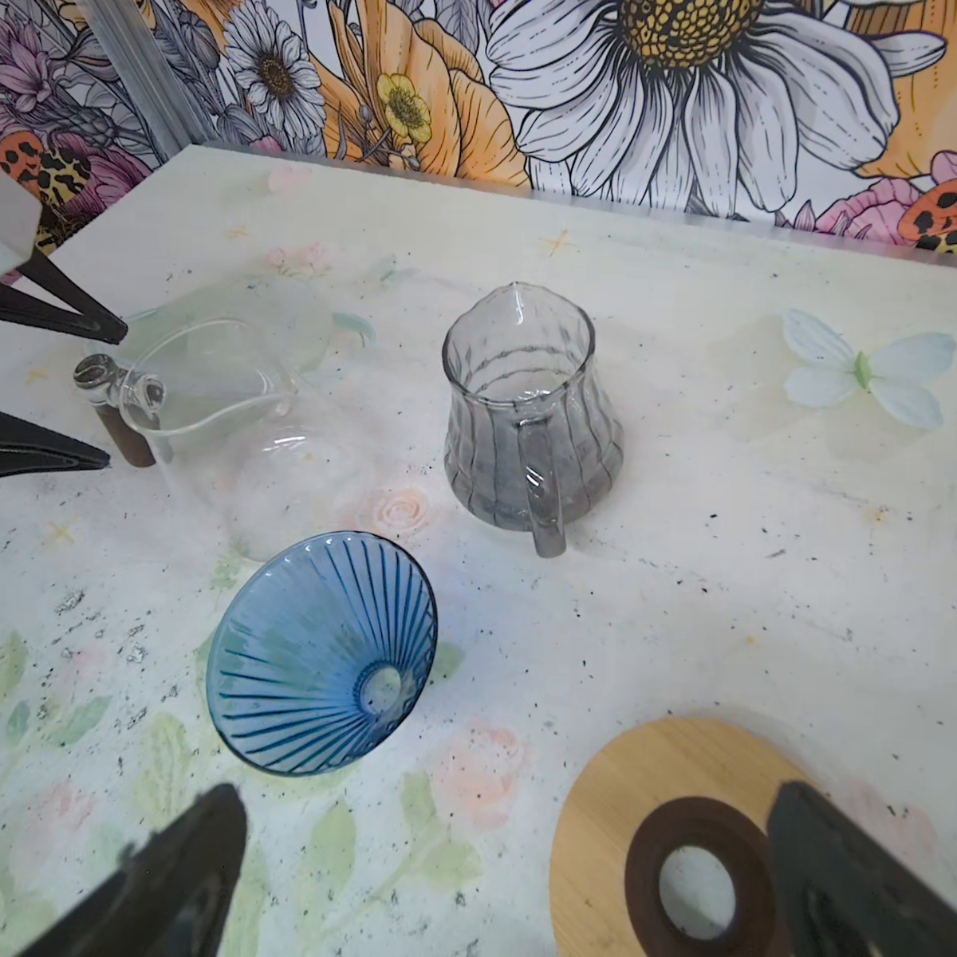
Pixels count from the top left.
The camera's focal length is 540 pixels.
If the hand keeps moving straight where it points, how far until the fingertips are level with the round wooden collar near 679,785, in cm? around 8.7 centimetres
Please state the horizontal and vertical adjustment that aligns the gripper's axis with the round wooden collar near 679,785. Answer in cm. 7.3 centimetres to the right, 10.8 centimetres down
